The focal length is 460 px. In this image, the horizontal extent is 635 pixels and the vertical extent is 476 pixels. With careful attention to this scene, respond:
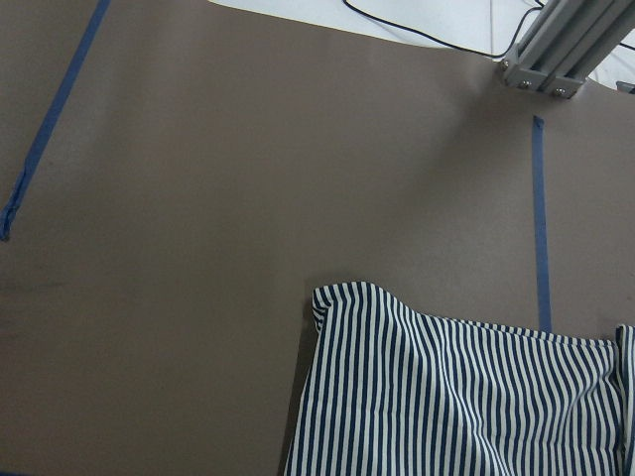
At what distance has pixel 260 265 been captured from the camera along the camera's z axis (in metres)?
0.334

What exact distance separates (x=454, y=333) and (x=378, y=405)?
0.077m

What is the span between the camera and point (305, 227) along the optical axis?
34.9 cm

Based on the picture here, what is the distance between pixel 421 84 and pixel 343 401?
0.282 m

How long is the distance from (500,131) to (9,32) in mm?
425

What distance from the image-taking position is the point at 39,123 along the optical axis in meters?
0.352

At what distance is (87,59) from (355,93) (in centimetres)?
22.5

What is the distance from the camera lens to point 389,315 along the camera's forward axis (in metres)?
0.317

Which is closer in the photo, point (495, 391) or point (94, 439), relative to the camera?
point (94, 439)

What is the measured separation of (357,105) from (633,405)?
12.13 inches

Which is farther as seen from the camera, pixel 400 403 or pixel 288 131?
pixel 288 131

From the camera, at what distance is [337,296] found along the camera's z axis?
0.323 metres

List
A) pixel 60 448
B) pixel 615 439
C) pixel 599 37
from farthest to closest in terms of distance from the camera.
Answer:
pixel 599 37 > pixel 615 439 > pixel 60 448

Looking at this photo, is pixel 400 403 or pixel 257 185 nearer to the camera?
pixel 400 403

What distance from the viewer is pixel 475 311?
342 millimetres

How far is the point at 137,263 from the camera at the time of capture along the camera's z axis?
322 mm

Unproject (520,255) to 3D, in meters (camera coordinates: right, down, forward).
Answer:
(0.159, 0.012, 0.364)

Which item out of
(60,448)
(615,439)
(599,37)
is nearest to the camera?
(60,448)

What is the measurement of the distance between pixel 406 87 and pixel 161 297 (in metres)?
0.274

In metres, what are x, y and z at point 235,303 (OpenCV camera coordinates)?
(-0.057, 0.044, 0.321)

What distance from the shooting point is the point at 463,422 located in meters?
0.299

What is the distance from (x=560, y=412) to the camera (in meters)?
0.314

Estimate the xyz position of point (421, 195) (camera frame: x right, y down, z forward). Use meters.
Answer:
(0.083, -0.036, 0.372)
